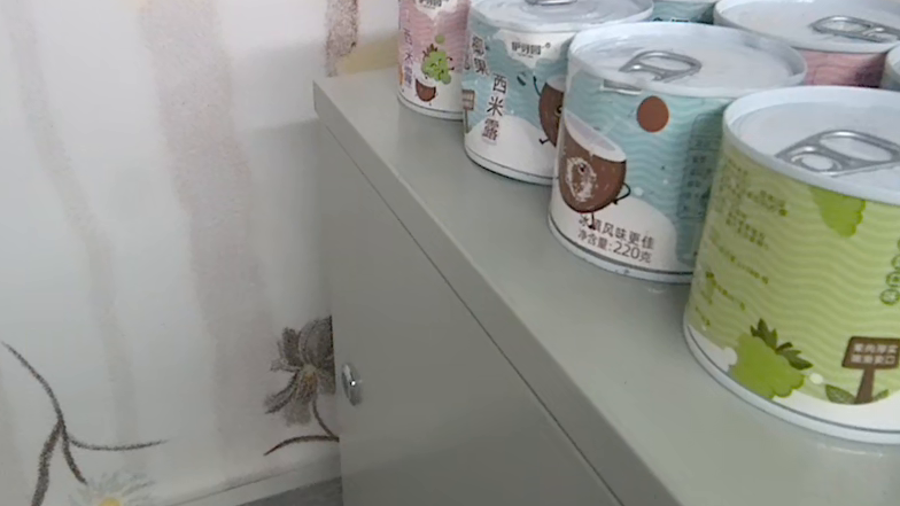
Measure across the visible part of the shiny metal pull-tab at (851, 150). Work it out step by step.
Physical span ≈ 3.1 cm
Endpoints: (781, 158), (899, 145)
Apparent span = √((899 - 781)² + (158 - 145)²) = 119 px
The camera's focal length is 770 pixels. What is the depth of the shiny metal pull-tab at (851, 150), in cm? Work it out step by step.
Depth = focal length · physical span / apparent span = 770 · 3.1 / 119 = 20.1 cm
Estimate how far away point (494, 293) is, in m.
0.256
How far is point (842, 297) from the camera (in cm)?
18.2
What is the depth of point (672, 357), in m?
0.223
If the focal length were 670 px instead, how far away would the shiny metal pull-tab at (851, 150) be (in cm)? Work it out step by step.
Depth = focal length · physical span / apparent span = 670 · 3.1 / 119 = 17.5 cm
